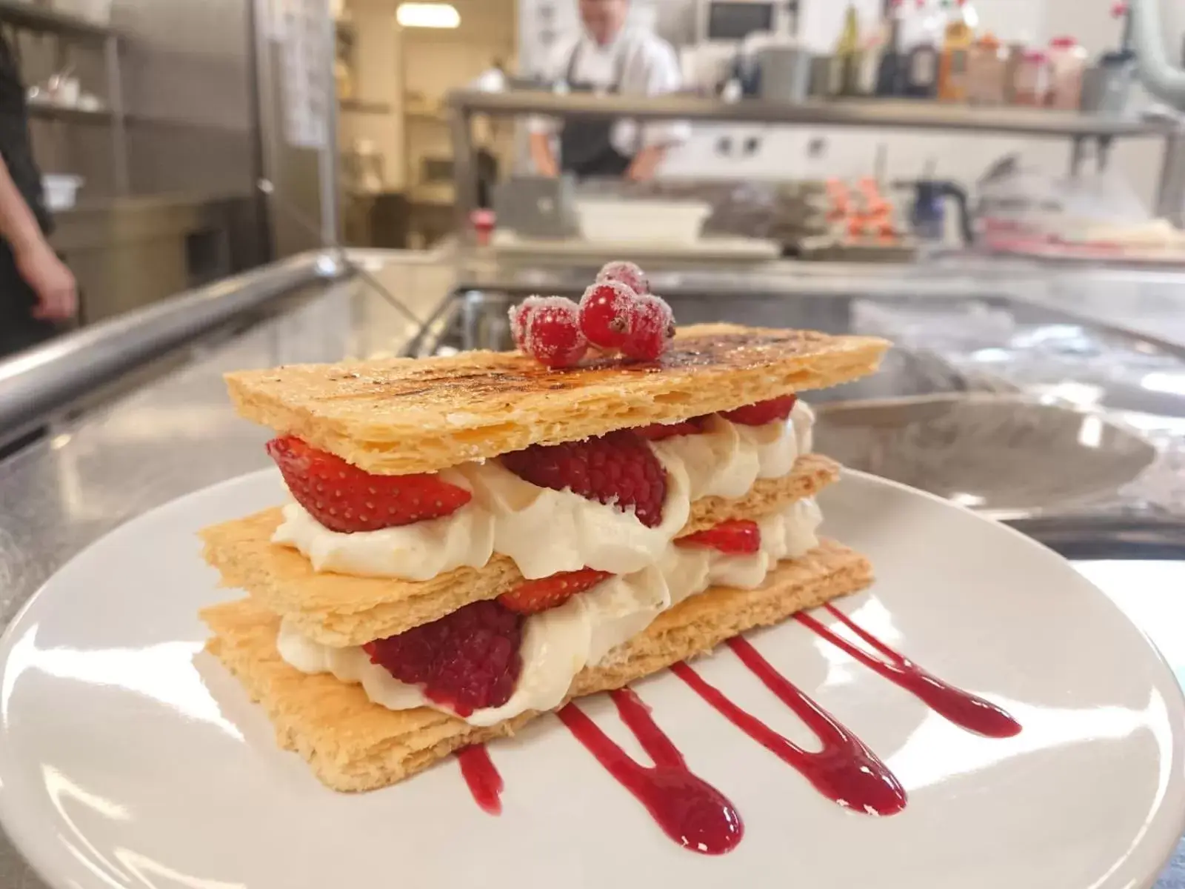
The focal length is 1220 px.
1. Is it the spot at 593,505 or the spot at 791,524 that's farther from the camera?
The spot at 791,524.
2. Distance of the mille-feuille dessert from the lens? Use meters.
0.217 metres.
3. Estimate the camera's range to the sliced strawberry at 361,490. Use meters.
0.206 metres.
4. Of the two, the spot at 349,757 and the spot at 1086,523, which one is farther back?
The spot at 1086,523.
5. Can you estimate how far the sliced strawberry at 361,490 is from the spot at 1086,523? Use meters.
0.153 metres.
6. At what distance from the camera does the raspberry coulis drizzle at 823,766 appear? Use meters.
0.196 metres.
